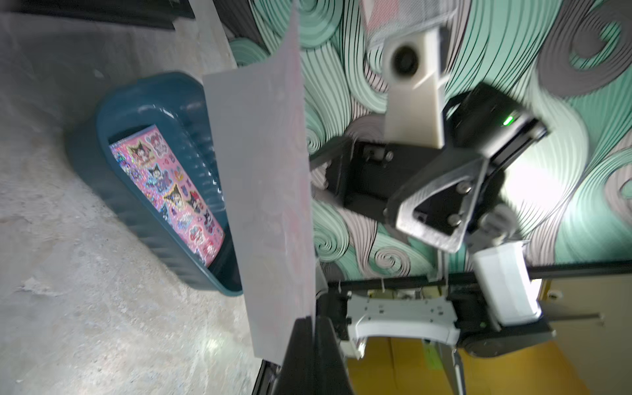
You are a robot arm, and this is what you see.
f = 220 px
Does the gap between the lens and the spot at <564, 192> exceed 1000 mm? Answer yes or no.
no
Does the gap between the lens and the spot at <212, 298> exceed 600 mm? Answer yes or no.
no
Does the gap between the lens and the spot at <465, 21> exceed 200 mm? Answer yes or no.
yes
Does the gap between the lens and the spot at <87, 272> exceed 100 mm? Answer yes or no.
yes
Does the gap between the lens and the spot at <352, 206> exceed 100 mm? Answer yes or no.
yes
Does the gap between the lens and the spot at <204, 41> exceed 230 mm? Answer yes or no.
yes
